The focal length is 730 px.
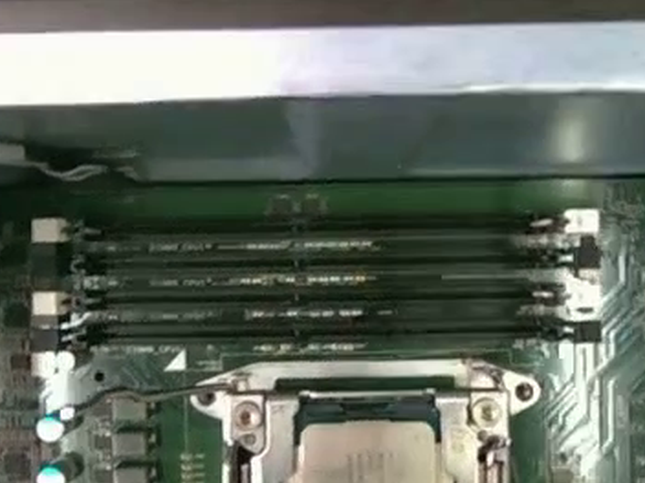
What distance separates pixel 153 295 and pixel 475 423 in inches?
3.98

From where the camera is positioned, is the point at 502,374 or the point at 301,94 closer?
the point at 301,94

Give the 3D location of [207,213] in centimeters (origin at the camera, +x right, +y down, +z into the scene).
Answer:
(-3.4, -0.8, 21.5)

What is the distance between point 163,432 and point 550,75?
0.18 metres

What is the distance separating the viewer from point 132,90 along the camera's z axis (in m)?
0.07

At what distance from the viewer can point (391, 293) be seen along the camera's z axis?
21.4 centimetres

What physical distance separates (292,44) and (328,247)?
0.15m

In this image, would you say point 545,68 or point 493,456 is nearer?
point 545,68

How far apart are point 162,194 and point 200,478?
0.279ft

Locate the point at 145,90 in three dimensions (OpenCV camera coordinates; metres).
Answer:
(-0.016, -0.014, 0.067)

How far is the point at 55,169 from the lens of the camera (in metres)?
0.19

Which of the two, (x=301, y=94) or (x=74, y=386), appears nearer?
(x=301, y=94)

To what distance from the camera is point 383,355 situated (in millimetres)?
214

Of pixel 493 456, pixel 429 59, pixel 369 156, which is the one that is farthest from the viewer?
pixel 493 456

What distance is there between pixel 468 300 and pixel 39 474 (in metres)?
0.13

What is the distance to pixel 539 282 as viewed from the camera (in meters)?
0.21

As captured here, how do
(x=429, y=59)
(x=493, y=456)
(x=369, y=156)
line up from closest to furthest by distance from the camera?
1. (x=429, y=59)
2. (x=369, y=156)
3. (x=493, y=456)

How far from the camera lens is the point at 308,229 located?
0.21 metres

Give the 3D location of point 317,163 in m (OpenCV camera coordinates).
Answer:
(-0.001, -0.020, 0.185)

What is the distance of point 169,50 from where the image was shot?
0.221 ft

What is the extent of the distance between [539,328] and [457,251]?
0.03m

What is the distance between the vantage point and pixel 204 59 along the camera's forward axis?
67mm

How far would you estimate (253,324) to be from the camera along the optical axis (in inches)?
8.41
